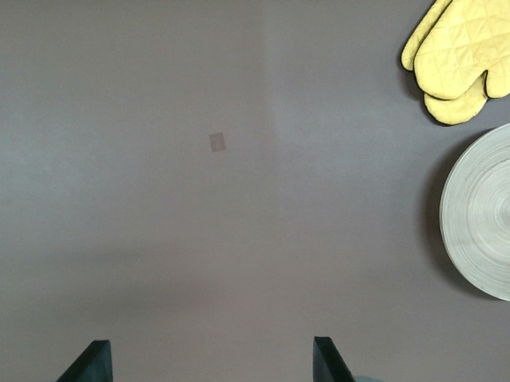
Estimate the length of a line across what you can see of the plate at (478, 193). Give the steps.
Actual size ≈ 24.1 cm
Edge pixels: (477, 139), (477, 287)
Size in the image = 287 − 139 = 148 px
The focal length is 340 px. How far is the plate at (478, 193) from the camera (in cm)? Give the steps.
Distance = focal length × actual size / size in the image = 340 × 24.1 / 148 = 55.4 cm
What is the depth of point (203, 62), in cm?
57.0
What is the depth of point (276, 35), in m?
0.565
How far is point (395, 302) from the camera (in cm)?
60.2
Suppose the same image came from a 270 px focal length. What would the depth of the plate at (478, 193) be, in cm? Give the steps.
Distance = focal length × actual size / size in the image = 270 × 24.1 / 148 = 44.0 cm
